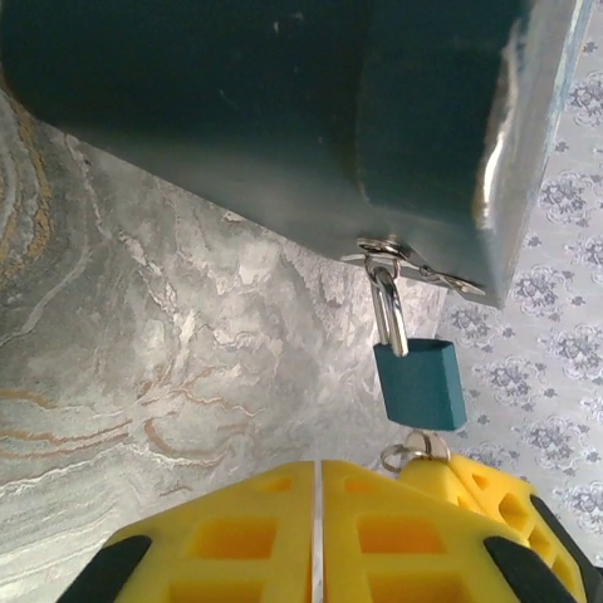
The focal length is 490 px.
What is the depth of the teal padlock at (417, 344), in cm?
13.7
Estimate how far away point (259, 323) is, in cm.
17.4
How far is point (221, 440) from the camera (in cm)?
17.2
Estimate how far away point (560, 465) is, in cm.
59.7
